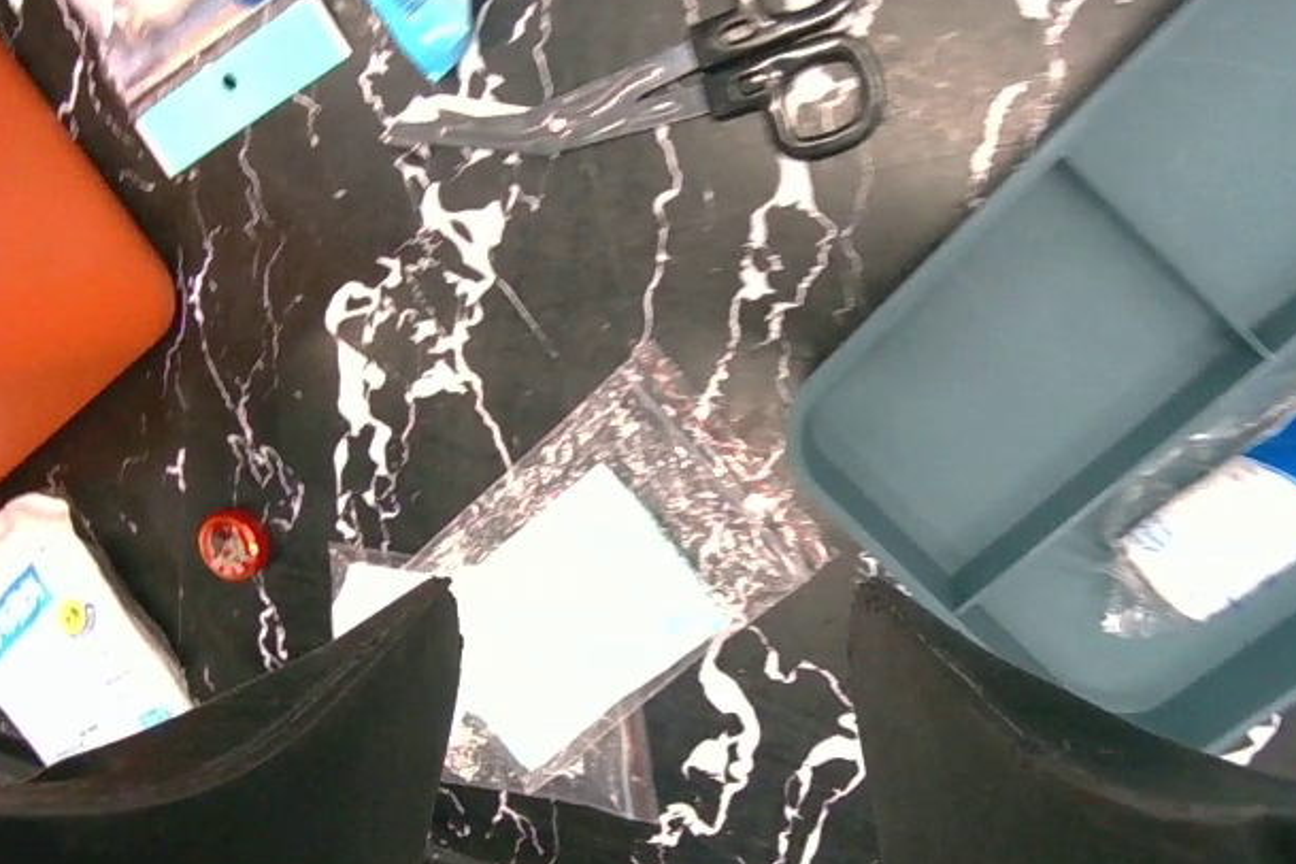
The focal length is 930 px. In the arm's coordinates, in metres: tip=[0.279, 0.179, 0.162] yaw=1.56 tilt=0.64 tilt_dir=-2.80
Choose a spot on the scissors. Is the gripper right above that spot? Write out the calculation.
Scissors: at (752, 47)
Going straight down, the gripper lands at: (767, 410)
Error right in the image: about -0.006 m
Error up in the image: about 0.102 m
Image right, in the arm's axes = (cos(yaw), sin(yaw)) = (cos(1.56), sin(1.56)) = (0.011, 1.000)
Image up, in the arm's axes = (-sin(yaw), cos(yaw)) = (-1.000, 0.011)
Move = error right * image right + error up * image up = -0.006 * (0.011, 1.000) + 0.102 * (-1.000, 0.011) = (-0.102, -0.005) m
Target = tip + move = (0.279, 0.179) + (-0.102, -0.005) = (0.177, 0.174) m
Length of the move = sqrt((-0.102)^2 + (-0.005)^2) = 0.102 m
Lined up (within 0.02 m)? 0.102 >= 0.02, so no
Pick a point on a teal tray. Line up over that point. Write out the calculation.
Teal tray: at (1290, 192)
Going straight down, the gripper lands at: (767, 410)
Error right in the image: about 0.134 m
Error up in the image: about 0.064 m
Image right, in the arm's axes = (cos(yaw), sin(yaw)) = (cos(1.56), sin(1.56)) = (0.011, 1.000)
Image up, in the arm's axes = (-sin(yaw), cos(yaw)) = (-1.000, 0.011)
Move = error right * image right + error up * image up = 0.134 * (0.011, 1.000) + 0.064 * (-1.000, 0.011) = (-0.063, 0.135) m
Target = tip + move = (0.279, 0.179) + (-0.063, 0.135) = (0.216, 0.314) m
Length of the move = sqrt((-0.063)^2 + 0.135^2) = 0.149 m
Lined up before moving (within 0.02 m)? 0.149 >= 0.02, so no
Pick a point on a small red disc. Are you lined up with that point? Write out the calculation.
Small red disc: at (233, 533)
Going straight down, the gripper lands at: (767, 410)
Error right in the image: about -0.192 m
Error up in the image: about -0.054 m
Image right, in the arm's axes = (cos(yaw), sin(yaw)) = (cos(1.56), sin(1.56)) = (0.011, 1.000)
Image up, in the arm's axes = (-sin(yaw), cos(yaw)) = (-1.000, 0.011)
Move = error right * image right + error up * image up = -0.192 * (0.011, 1.000) + (-0.054) * (-1.000, 0.011) = (0.052, -0.193) m
Target = tip + move = (0.279, 0.179) + (0.052, -0.193) = (0.331, -0.014) m
Length of the move = sqrt(0.052^2 + (-0.193)^2) = 0.200 m
Lined up (within 0.02 m)? 0.200 >= 0.02, so no
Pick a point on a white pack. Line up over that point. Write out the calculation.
White pack: at (13, 601)
Going straight down, the gripper lands at: (767, 410)
Error right in the image: about -0.284 m
Error up in the image: about -0.084 m
Image right, in the arm's axes = (cos(yaw), sin(yaw)) = (cos(1.56), sin(1.56)) = (0.011, 1.000)
Image up, in the arm's axes = (-sin(yaw), cos(yaw)) = (-1.000, 0.011)
Move = error right * image right + error up * image up = -0.284 * (0.011, 1.000) + (-0.084) * (-1.000, 0.011) = (0.081, -0.285) m
Target = tip + move = (0.279, 0.179) + (0.081, -0.285) = (0.360, -0.106) m
Length of the move = sqrt(0.081^2 + (-0.285)^2) = 0.296 m
Lined up before moving (within 0.02 m)? 0.296 >= 0.02, so no
